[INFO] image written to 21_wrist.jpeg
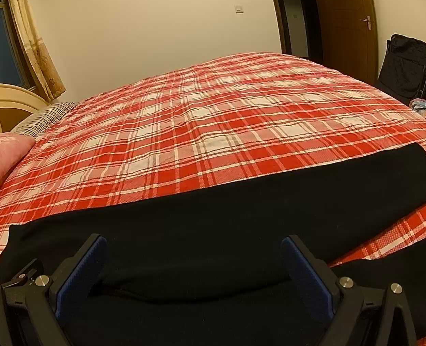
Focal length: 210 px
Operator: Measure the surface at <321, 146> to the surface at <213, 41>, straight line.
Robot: about 206.1 cm
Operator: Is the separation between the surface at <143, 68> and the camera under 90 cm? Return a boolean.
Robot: false
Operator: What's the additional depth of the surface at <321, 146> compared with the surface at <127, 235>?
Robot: about 8.7 cm
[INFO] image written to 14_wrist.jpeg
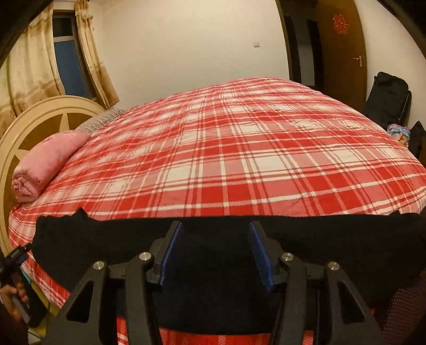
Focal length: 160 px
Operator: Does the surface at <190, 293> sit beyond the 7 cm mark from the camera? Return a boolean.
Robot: true
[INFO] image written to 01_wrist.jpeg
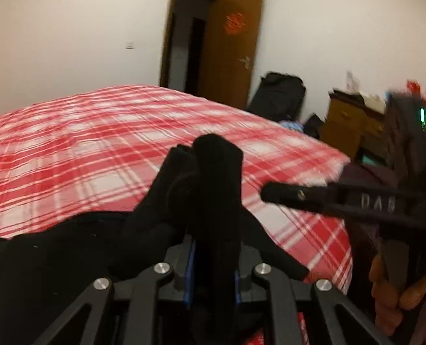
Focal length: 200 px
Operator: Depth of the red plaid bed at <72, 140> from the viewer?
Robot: about 40.8 cm
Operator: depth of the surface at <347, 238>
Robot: about 24.7 cm
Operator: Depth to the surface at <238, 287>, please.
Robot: about 7.1 cm
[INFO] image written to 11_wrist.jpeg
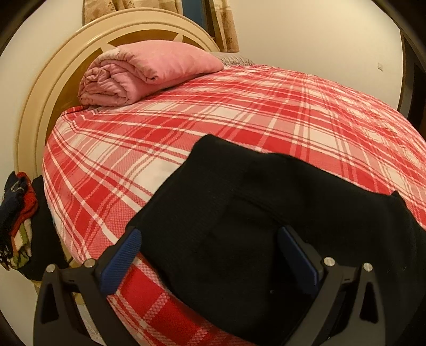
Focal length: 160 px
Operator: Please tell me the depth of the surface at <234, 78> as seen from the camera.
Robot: about 52.8 cm
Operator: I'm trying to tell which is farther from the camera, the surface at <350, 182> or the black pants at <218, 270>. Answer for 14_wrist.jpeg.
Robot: the surface at <350, 182>
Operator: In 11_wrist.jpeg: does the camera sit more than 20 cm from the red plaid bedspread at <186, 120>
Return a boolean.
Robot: true
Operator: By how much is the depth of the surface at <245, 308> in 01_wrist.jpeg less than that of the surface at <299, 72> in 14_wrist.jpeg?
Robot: 281.8 cm
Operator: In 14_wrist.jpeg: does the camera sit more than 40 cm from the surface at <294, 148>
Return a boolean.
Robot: false
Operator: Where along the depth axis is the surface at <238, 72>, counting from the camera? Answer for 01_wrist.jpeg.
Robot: about 242.8 cm
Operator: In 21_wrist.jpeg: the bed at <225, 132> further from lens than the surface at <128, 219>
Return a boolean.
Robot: true
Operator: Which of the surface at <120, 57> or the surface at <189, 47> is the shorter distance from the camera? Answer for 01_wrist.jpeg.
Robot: the surface at <120, 57>
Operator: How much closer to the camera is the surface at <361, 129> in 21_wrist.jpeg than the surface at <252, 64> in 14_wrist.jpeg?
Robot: 141.1 cm
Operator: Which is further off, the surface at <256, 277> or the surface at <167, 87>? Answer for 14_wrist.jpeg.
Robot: the surface at <167, 87>
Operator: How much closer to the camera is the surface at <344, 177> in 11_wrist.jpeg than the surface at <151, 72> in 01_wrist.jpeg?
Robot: 210.7 cm
